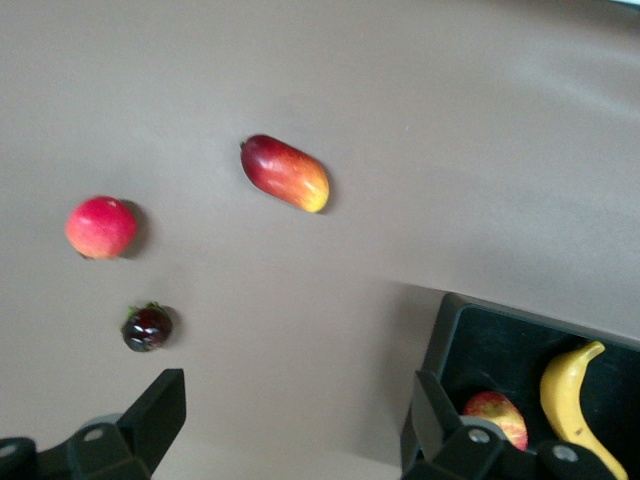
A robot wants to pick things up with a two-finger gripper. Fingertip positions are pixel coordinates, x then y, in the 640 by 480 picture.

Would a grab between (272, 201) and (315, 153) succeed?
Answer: Yes

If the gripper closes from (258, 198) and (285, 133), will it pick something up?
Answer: Yes

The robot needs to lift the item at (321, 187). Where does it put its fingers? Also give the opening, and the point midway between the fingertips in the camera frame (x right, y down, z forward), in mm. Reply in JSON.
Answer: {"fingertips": [[271, 203], [300, 141]], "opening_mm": 84, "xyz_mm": [-46, -88, 478]}

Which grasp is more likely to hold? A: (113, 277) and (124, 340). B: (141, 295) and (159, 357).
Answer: B

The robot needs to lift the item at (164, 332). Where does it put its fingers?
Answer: [[136, 302], [166, 351]]

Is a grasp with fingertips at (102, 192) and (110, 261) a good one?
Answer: Yes

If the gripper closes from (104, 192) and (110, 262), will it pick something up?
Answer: Yes

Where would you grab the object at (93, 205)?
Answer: [[99, 192], [109, 262]]

